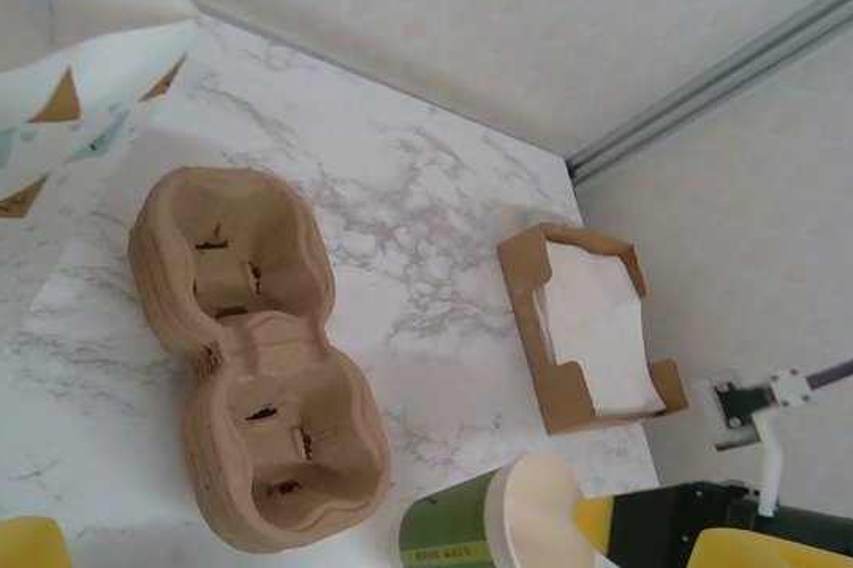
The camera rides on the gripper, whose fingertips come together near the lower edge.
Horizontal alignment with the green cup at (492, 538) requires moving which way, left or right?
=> Confirmed: right.
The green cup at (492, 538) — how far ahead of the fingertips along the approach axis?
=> Roughly 0.178 metres ahead of the tips.
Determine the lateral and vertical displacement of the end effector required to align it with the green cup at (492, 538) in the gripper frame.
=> It's 0.061 metres to the right and 0.176 metres down in the gripper's frame.
